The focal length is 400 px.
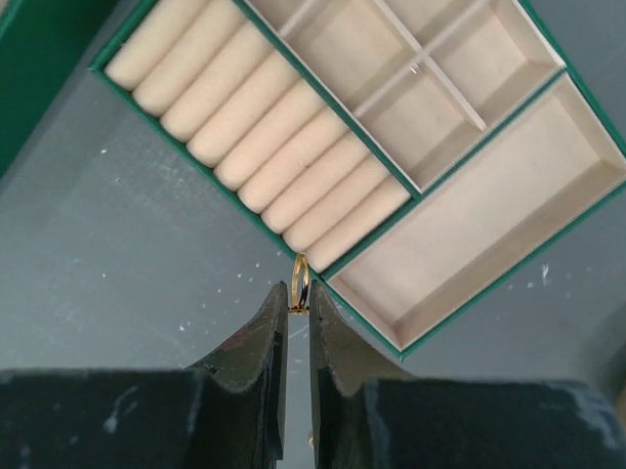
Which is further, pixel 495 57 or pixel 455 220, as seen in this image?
pixel 455 220

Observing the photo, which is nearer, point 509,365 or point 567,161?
point 567,161

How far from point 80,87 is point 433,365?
25.7cm

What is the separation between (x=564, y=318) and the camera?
24.6 centimetres

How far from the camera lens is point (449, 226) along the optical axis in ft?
0.725

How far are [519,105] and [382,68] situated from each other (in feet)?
0.214

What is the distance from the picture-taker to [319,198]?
0.200 m

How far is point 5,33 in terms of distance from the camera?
0.140m

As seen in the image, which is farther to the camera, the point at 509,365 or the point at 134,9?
the point at 509,365

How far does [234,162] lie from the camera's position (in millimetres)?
193

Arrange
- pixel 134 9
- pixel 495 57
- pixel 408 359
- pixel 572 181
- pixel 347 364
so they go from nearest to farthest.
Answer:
pixel 347 364 < pixel 134 9 < pixel 495 57 < pixel 572 181 < pixel 408 359

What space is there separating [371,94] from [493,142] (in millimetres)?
68

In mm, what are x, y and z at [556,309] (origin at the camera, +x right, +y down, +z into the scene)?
(150, 46, 244)

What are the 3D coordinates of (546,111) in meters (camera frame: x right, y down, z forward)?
(0.117, -0.062, 0.200)

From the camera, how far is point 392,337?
23.1cm

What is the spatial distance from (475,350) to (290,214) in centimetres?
15.1

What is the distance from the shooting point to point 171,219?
0.731 ft

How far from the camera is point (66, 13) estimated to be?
160 millimetres

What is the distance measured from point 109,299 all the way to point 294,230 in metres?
0.125

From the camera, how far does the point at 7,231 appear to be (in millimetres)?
224

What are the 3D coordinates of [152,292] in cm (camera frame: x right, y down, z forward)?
(-9.6, 3.4, 23.8)

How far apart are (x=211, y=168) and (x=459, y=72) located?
0.424 ft

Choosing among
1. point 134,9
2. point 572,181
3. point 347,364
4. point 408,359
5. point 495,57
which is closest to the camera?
point 347,364
